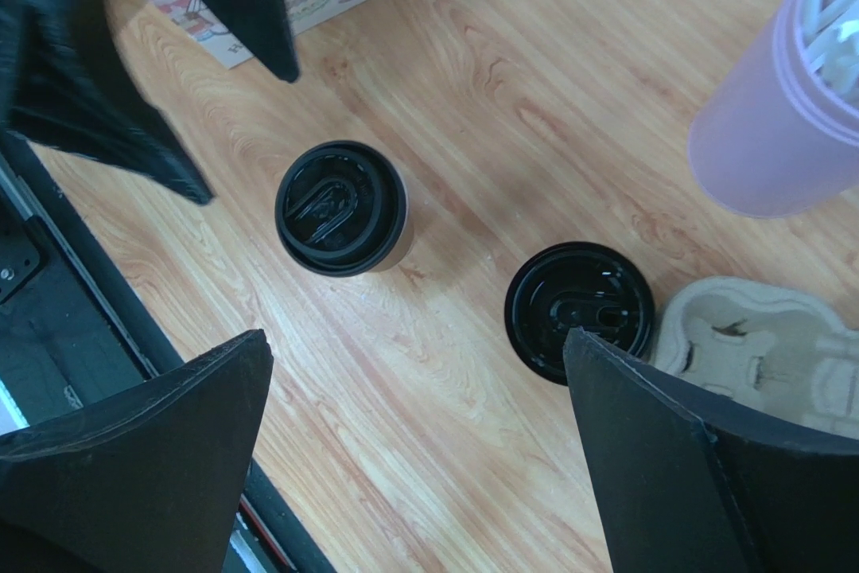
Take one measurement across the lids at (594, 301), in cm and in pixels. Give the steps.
True span ≈ 9.0 cm
Edge pixels: (506, 334), (647, 283)
Apparent span = √((647 - 506)² + (334 - 283)²) = 150 px
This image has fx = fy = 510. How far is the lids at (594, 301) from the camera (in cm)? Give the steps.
Depth = focal length · true span / apparent span = 510 · 9.0 / 150 = 30.6 cm
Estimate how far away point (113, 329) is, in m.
0.470
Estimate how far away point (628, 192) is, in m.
0.391
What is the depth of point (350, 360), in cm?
42.2
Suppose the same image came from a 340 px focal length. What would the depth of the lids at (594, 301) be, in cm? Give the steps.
Depth = focal length · true span / apparent span = 340 · 9.0 / 150 = 20.4 cm
